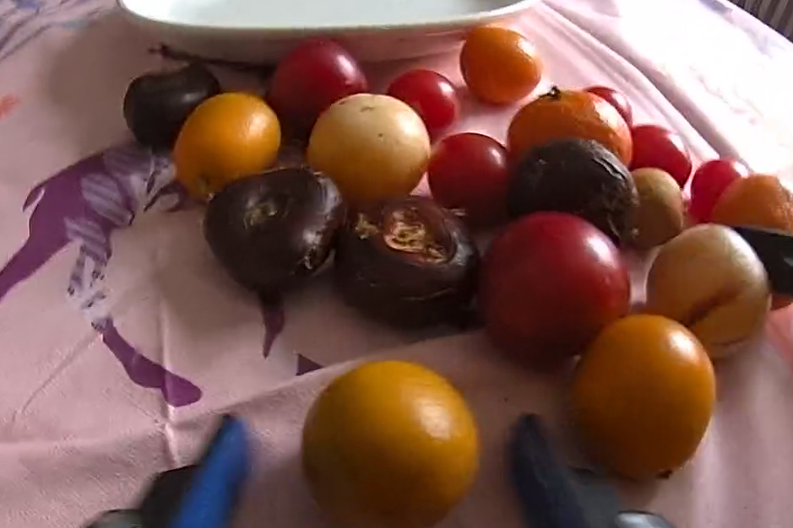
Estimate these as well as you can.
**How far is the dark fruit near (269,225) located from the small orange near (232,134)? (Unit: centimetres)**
4.2 cm.

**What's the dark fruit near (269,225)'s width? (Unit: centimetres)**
4.0 cm.

